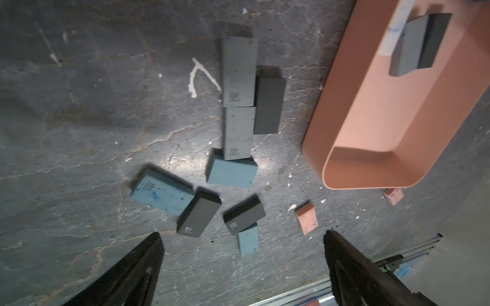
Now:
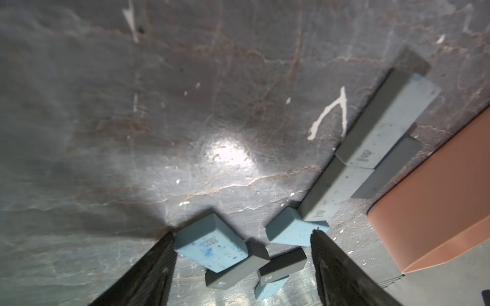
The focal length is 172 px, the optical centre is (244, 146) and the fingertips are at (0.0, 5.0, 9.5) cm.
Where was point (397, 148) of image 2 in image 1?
[261, 86]
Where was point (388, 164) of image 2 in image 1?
[265, 100]
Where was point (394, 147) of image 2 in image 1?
[257, 86]
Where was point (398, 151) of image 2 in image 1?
[265, 89]
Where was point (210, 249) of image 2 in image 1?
[154, 192]
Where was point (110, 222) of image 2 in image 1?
[86, 179]
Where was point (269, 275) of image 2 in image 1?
[232, 221]
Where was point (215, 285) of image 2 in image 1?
[183, 231]
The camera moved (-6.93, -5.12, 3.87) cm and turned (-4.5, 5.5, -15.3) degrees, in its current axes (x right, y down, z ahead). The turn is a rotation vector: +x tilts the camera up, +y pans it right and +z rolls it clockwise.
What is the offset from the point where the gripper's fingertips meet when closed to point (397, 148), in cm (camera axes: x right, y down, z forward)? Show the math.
Same point in image 1: (261, 86)
Lens distortion: small
Corrected for the turn = (261, 86) rotated by (4.5, -5.5, 15.3) degrees = (262, 76)
Disparity in x = 262 − 397 = -135 px
Pixels from centre = 262 − 244 = 18 px
Depth = (focal length × move right − pixels from centre × move ahead) / disparity = (172 × (-6.93) − 18 × 3.87) / (-135) = (-1191.96 − 69.66) / (-135) = -1261.62 / (-135) = 9.3 cm
Right of the camera = (x − centre x) × depth / focal length = (397 − 244) × 9.3 / 172 = 8.3 cm
Down from the camera = (y − centre y) × depth / focal length = (148 − 146) × 9.3 / 172 = 0.1 cm
Offset = (right, down, depth) − fingertips = (8.3, 0.1, 9.3) − (0.0, 5.0, 9.5) = (8.3, -4.9, -0.2) cm
Between the fingers? no
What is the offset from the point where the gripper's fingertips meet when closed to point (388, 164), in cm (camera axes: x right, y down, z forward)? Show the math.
Same point in image 1: (265, 100)
Lens distortion: small
Corrected for the turn = (265, 100) rotated by (4.5, -5.5, 15.3) degrees = (262, 91)
Disparity in x = 262 − 388 = -126 px
Pixels from centre = 262 − 244 = 18 px
Depth = (focal length × move right − pixels from centre × move ahead) / disparity = (172 × (-6.93) − 18 × 3.87) / (-126) = (-1191.96 − 69.66) / (-126) = -1261.62 / (-126) = 10.0 cm
Right of the camera = (x − centre x) × depth / focal length = (388 − 244) × 10.0 / 172 = 8.4 cm
Down from the camera = (y − centre y) × depth / focal length = (164 − 146) × 10.0 / 172 = 1.0 cm
Offset = (right, down, depth) − fingertips = (8.4, 1.0, 10.0) − (0.0, 5.0, 9.5) = (8.4, -4.0, 0.5) cm
Between the fingers? no
